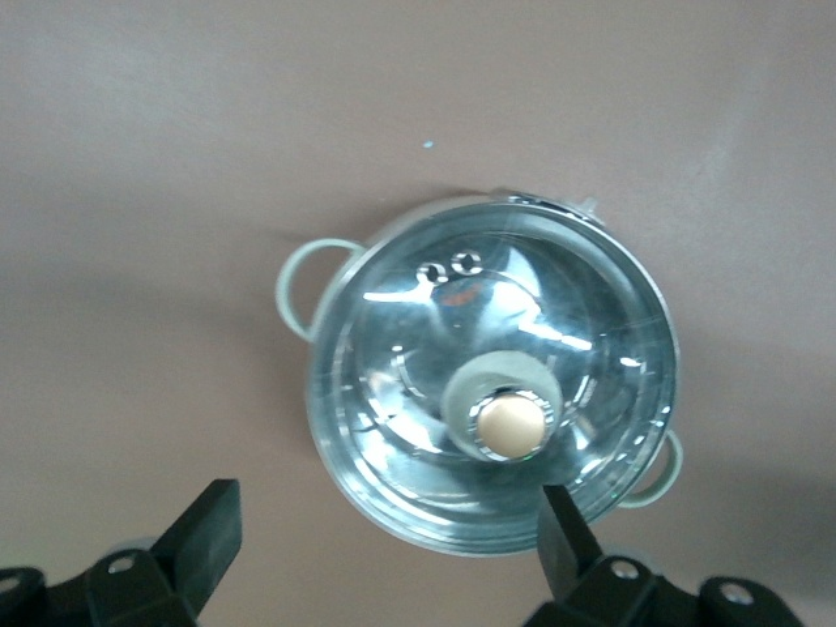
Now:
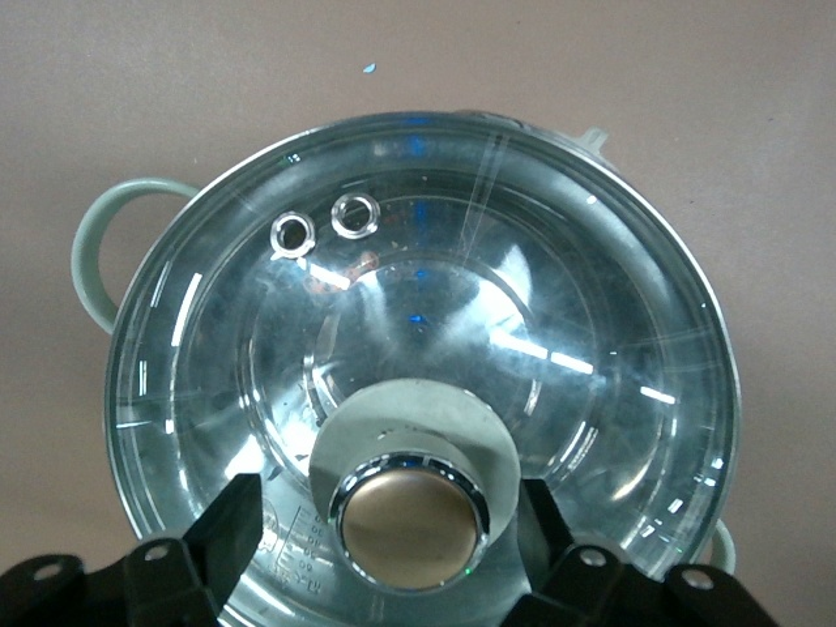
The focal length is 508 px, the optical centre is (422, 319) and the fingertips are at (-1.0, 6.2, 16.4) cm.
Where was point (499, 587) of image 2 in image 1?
[551, 468]
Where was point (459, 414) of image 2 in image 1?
[527, 369]
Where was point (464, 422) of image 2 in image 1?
[530, 373]
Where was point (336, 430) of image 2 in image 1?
[462, 381]
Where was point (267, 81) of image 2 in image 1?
[356, 155]
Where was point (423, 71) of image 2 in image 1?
[465, 145]
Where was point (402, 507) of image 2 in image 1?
[510, 413]
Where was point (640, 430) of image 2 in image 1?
[622, 382]
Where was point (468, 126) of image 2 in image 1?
[511, 207]
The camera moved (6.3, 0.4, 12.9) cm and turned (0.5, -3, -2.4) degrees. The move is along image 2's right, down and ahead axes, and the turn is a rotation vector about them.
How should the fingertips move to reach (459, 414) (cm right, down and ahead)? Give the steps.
Same point in image 1: (527, 369)
Lens distortion: small
Without the rotation = (527, 369) rotated by (-0.5, 3, 2.4) degrees = (553, 379)
Shift in x = 553 - 459 = 94 px
Pixels from centre = 553 - 422 = 131 px
Depth = (focal length × move right - pixels from centre × move ahead) / shift = (508 × 6.3 - 131 × 12.9) / 94 = (3200.4 - 1689.9) / 94 = 1510.5 / 94 = 16.1 cm
Right of the camera = (x - centre x) × depth / focal length = (459 - 422) × 16.1 / 508 = 1.2 cm
Down from the camera = (y - centre y) × depth / focal length = (414 - 319) × 16.1 / 508 = 3.0 cm
Offset = (right, down, depth) - fingertips = (1.2, 3.0, 16.1) - (-1.0, 6.2, 16.4) = (2.2, -3.2, -0.3) cm
If I closed now, would that point be between the fingertips? no
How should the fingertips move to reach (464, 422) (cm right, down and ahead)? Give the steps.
Same point in image 1: (530, 373)
Lens distortion: small
Without the rotation = (530, 373) rotated by (-0.5, 3, 2.4) degrees = (556, 383)
Shift in x = 556 - 464 = 92 px
Pixels from centre = 556 - 422 = 134 px
Depth = (focal length × move right - pixels from centre × move ahead) / shift = (508 × 6.3 - 134 × 12.9) / 92 = (3200.4 - 1728.6) / 92 = 1471.8 / 92 = 16.0 cm
Right of the camera = (x - centre x) × depth / focal length = (464 - 422) × 16.0 / 508 = 1.3 cm
Down from the camera = (y - centre y) × depth / focal length = (422 - 319) × 16.0 / 508 = 3.2 cm
Offset = (right, down, depth) - fingertips = (1.3, 3.2, 16.0) - (-1.0, 6.2, 16.4) = (2.3, -3.0, -0.4) cm
If I closed now, would that point be between the fingertips? no
